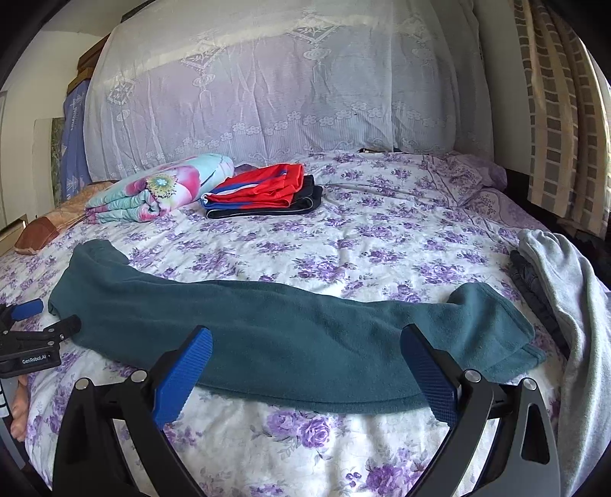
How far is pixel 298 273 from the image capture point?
28.4cm

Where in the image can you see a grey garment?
[565,306]

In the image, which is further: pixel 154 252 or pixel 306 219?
pixel 306 219

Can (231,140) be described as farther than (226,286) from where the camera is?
Yes

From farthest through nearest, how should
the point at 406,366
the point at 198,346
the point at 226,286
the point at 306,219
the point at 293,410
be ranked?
the point at 306,219 > the point at 226,286 > the point at 406,366 > the point at 293,410 > the point at 198,346

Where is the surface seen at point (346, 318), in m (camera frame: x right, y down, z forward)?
(0.035, 0.051, 0.201)

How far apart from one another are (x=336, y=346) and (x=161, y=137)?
104.6 cm

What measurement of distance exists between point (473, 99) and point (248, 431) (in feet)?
3.481

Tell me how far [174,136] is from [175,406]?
3.371ft

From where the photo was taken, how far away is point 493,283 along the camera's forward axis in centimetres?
24.3

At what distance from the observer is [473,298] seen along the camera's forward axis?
0.653 ft

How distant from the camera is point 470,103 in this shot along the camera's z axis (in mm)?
563

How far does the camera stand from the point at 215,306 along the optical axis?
21.4 cm

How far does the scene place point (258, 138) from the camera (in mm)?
772

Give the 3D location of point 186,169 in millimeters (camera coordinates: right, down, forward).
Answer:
(-353, -269, 589)

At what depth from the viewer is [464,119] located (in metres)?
0.599

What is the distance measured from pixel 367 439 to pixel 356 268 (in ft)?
0.700

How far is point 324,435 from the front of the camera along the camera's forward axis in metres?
0.114
